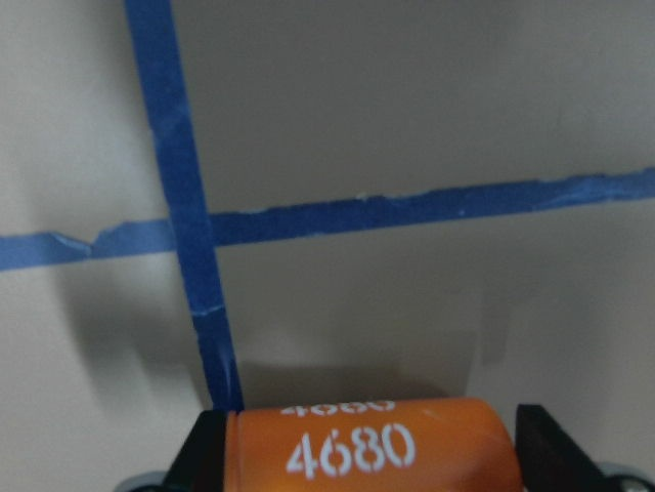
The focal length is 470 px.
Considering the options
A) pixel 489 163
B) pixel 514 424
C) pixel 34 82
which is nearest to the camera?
pixel 34 82

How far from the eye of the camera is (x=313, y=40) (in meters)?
0.114

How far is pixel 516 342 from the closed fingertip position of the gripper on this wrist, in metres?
0.057

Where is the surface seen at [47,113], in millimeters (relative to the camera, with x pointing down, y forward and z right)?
(-32, 112, -67)

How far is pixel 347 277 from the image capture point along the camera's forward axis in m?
0.142

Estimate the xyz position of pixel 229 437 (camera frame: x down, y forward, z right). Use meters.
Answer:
(0.050, 0.125, -0.026)

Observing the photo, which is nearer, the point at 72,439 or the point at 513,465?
the point at 513,465

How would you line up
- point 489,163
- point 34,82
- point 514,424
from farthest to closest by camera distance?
point 514,424 → point 489,163 → point 34,82

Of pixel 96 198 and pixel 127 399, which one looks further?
pixel 127 399

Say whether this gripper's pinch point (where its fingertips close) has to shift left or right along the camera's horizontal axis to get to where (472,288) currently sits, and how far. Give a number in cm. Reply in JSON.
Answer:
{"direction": "right", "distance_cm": 3.2}

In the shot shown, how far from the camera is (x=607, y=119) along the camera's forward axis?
13.3 cm

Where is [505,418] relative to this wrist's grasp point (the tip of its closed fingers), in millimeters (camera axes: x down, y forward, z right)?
(6, 17, 53)

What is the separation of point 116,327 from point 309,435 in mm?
64

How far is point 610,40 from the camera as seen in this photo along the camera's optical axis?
124 mm

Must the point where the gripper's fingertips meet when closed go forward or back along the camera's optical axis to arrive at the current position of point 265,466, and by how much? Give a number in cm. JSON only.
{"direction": "back", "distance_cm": 4.3}

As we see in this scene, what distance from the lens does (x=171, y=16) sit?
108mm

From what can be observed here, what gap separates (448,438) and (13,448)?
5.30 inches

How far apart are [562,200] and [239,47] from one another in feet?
0.331

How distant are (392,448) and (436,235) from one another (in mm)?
60

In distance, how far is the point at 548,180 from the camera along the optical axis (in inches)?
5.45

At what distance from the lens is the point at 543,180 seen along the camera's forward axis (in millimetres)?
138

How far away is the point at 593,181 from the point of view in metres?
0.141

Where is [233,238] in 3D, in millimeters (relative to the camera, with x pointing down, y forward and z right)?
(-3, 131, -27)

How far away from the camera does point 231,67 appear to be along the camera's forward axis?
114 mm

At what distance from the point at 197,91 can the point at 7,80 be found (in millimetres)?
42

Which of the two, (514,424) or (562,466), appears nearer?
(562,466)
